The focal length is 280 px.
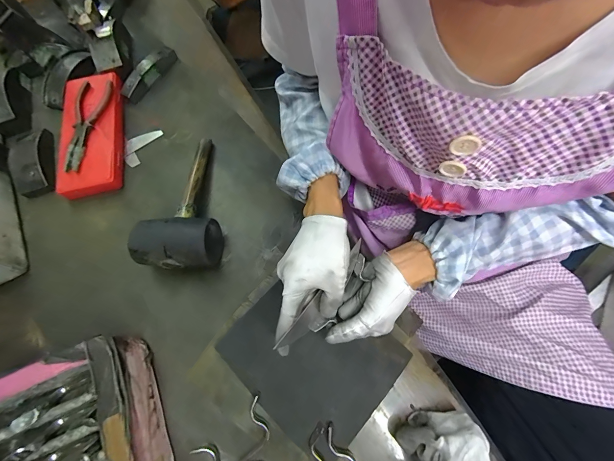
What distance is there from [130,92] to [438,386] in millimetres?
731

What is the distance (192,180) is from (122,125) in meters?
0.218

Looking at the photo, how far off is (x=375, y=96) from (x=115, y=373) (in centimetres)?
38.9

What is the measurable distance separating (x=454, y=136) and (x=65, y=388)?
0.519m

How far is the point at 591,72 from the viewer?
0.552 feet

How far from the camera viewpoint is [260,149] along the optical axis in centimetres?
52.0

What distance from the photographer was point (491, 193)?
24.2cm

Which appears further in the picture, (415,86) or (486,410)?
(486,410)

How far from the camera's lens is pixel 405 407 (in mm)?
366

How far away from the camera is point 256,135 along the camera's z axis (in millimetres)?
536

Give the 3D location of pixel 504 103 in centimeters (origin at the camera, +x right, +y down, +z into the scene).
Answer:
(12.2, -7.8, 17.5)

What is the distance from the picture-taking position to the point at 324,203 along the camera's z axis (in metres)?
0.315

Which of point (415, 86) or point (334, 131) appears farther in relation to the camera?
point (334, 131)

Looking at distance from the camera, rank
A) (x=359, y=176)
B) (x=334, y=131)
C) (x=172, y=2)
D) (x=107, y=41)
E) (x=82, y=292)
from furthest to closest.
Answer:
(x=172, y=2)
(x=107, y=41)
(x=82, y=292)
(x=359, y=176)
(x=334, y=131)

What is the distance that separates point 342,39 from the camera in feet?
0.706

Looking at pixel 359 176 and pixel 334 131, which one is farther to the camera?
pixel 359 176

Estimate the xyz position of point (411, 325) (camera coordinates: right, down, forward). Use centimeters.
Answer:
(14.7, 13.3, 40.1)

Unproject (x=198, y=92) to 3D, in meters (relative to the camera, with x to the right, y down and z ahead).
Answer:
(-0.222, -0.283, 0.582)

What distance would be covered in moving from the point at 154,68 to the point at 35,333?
512 mm

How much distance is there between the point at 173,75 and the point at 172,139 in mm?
169

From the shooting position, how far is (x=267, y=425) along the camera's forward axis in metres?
0.358

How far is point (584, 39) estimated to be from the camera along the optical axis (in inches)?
6.22

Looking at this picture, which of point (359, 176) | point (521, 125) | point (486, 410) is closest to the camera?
point (521, 125)
